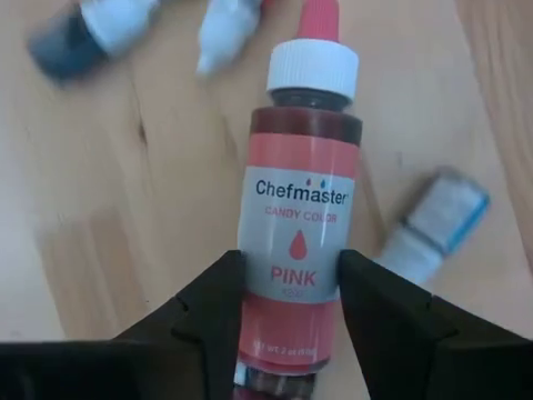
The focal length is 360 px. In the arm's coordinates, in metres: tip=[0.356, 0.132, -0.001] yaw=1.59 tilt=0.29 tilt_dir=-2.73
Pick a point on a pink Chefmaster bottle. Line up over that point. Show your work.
Pink Chefmaster bottle: pixel (297, 217)
Going straight down, the gripper lands at: (291, 263)
Error right in the picture ≈ 0.002 m
Error up in the picture ≈ 0.016 m
Picture right, in the arm's axes = (cos(yaw), sin(yaw)) = (cos(1.59), sin(1.59)) = (-0.019, 1.000)
Picture up, in the arm's axes = (-sin(yaw), cos(yaw)) = (-1.000, -0.019)
Move = error right × picture right + error up × picture up = 0.002 × (-0.019, 1.000) + 0.016 × (-1.000, -0.019) = (-0.016, 0.002) m
New position = tip + move = (0.356, 0.132) + (-0.016, 0.002) = (0.340, 0.134) m
Length of the move = √((-0.016)² + 0.002²) = 0.016 m
Lined up to begin with (within 0.02 m)? 0.016 < 0.02, so yes
